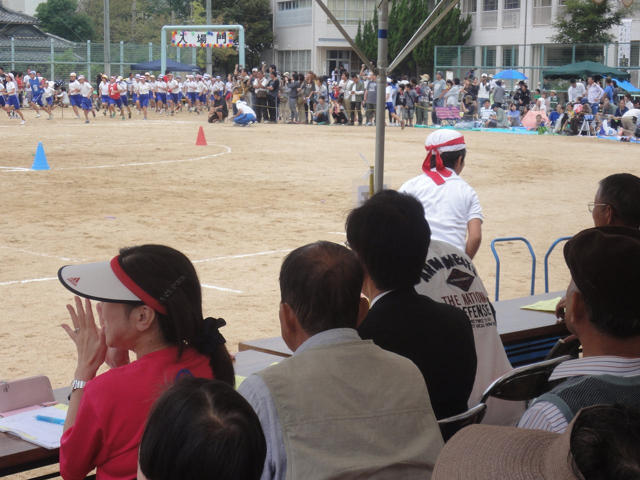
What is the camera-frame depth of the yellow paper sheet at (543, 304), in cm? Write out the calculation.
Opposite edges: (520, 308), (561, 299)
Actual size across the view ≈ 24.2 cm
Size in pixels = √((561 - 520)² + (308 - 299)²) = 42 px
Focal length ≈ 800 px
Distance from the camera = focal length · actual size / size in pixels = 800 · 24.2 / 42 = 461.0 cm
